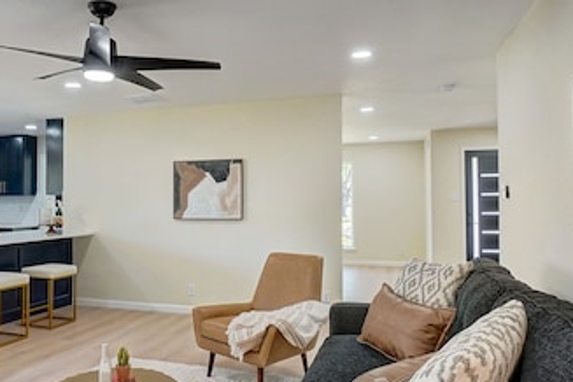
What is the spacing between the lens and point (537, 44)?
3220mm

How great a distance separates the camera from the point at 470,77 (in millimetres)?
5221

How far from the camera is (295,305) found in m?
3.74

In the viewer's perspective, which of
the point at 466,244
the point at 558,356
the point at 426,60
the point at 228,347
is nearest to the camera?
the point at 558,356

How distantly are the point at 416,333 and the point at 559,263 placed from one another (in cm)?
79

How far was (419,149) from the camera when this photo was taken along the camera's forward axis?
10.5 meters

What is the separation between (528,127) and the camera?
11.1 feet

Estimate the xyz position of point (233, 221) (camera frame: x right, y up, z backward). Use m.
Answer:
(-0.62, -0.35, -6.00)

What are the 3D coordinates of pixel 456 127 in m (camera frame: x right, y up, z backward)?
(2.51, 0.98, -8.69)

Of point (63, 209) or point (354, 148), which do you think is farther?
point (354, 148)

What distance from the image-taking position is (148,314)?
5.95 m

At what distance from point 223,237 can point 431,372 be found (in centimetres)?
472

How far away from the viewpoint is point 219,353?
3559mm

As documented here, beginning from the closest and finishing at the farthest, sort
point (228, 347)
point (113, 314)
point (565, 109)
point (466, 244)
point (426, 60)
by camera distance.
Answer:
point (565, 109) → point (228, 347) → point (426, 60) → point (113, 314) → point (466, 244)

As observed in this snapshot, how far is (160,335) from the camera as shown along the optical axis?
5011 mm

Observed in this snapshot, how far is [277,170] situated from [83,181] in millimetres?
2539

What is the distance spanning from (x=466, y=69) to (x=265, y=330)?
2.94 meters

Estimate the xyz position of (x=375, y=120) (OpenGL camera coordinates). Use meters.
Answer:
(1.18, 0.98, -7.70)

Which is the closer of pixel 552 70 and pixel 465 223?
pixel 552 70

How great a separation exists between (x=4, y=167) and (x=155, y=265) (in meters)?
3.78

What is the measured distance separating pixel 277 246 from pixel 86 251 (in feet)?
8.03

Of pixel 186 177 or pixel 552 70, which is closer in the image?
pixel 552 70

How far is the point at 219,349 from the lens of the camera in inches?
141
